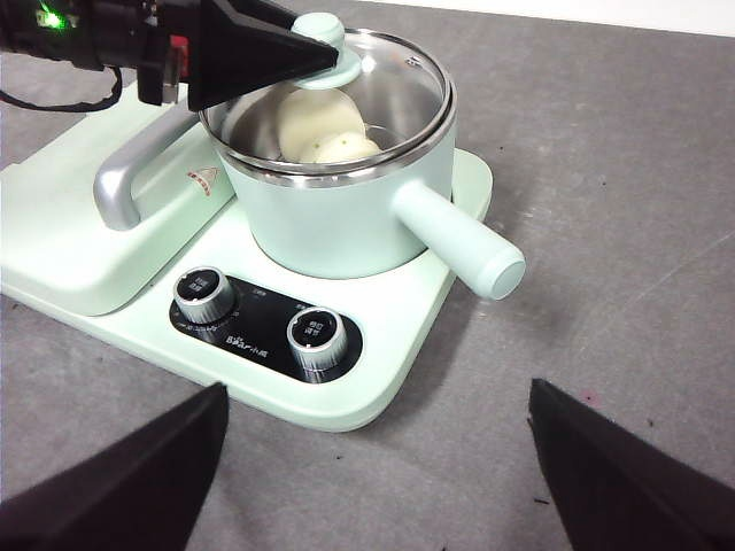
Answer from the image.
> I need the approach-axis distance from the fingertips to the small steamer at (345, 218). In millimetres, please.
193
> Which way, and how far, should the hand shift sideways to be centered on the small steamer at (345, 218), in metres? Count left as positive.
0.019
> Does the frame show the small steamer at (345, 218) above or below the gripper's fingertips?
above
